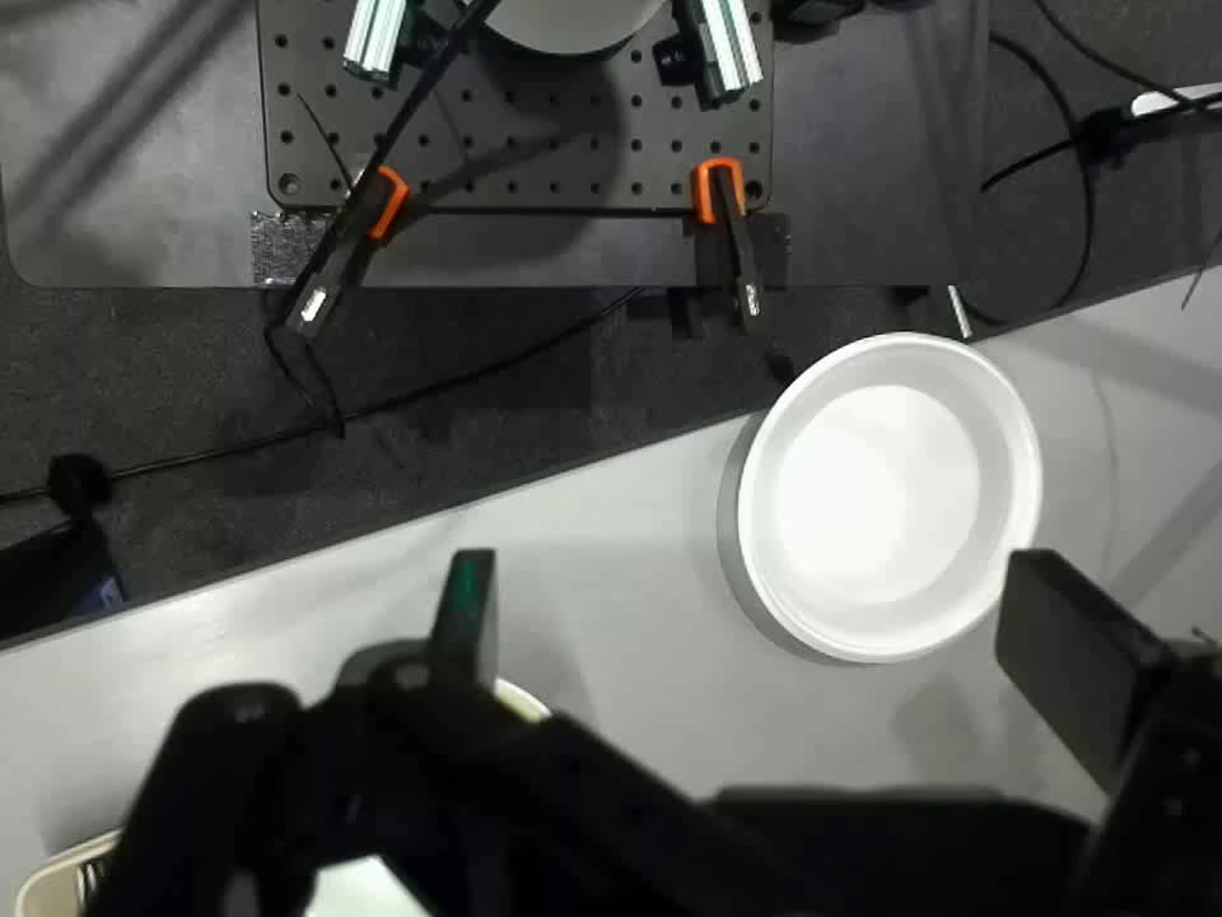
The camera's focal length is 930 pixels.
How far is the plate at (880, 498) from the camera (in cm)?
61.4
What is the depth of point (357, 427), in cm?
135.1
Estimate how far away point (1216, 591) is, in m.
0.717
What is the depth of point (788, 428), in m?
0.614
